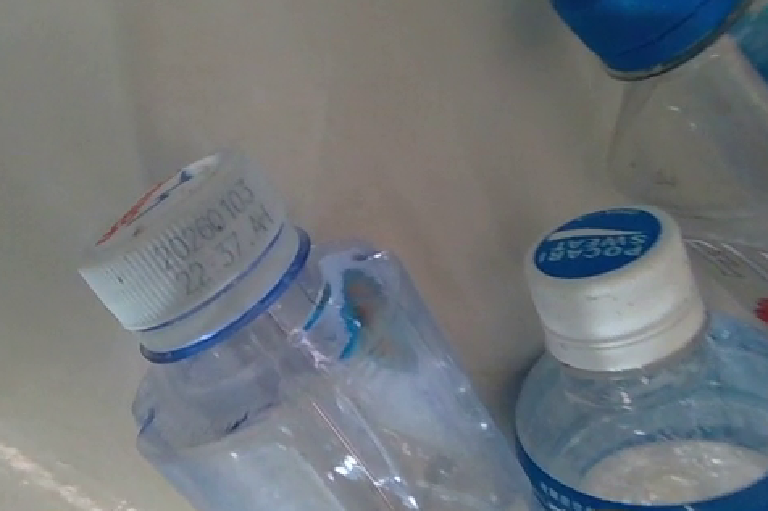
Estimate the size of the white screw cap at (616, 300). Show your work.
Physical size ≈ 3.3 cm
Opposite edges: (588, 214), (639, 367)
Size in the image = √((639 − 588)² + (367 − 214)²) = 161 px
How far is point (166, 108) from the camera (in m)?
0.12
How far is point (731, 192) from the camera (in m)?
0.13
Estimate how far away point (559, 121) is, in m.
0.15
